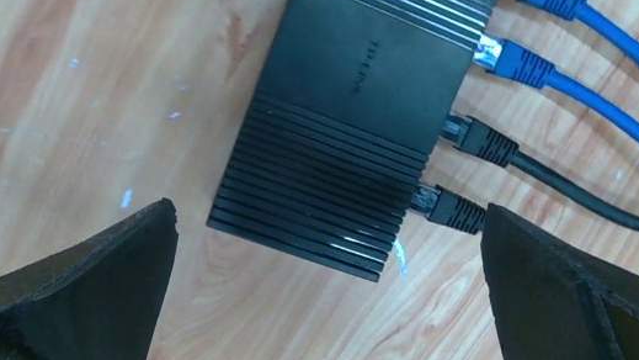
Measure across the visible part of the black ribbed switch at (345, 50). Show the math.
Physical size: about 6.4 cm
Endpoints: (279, 25), (456, 93)
Apparent size = sqrt((456 - 279)^2 + (93 - 25)^2) = 190 px
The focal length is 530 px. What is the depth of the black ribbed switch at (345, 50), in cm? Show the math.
Depth = focal length * physical size / apparent size = 530 * 6.4 / 190 = 17.9 cm
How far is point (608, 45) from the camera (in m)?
0.213
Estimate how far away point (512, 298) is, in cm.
12.3
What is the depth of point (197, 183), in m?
0.207
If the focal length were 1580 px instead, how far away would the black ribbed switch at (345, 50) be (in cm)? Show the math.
Depth = focal length * physical size / apparent size = 1580 * 6.4 / 190 = 53.2 cm
